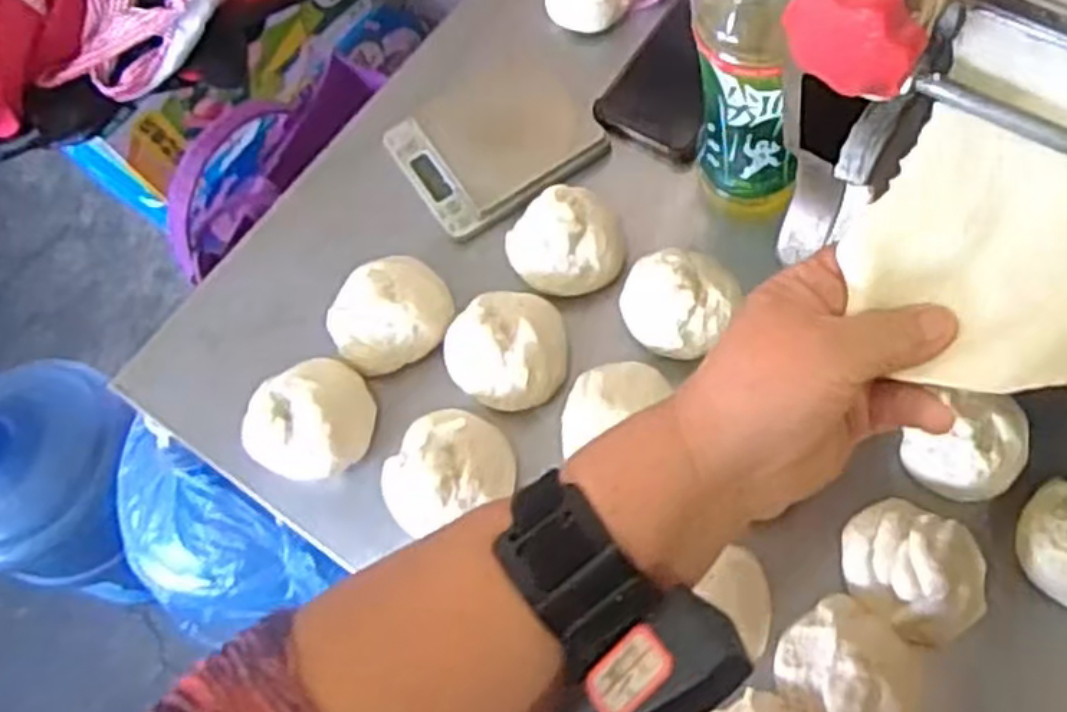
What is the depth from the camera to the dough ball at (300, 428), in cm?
56.8
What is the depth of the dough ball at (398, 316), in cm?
59.2
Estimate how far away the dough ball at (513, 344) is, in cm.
57.8
